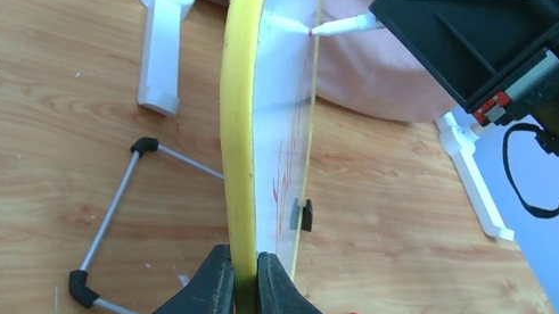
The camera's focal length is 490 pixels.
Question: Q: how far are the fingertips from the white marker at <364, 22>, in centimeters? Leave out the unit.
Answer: 19.8

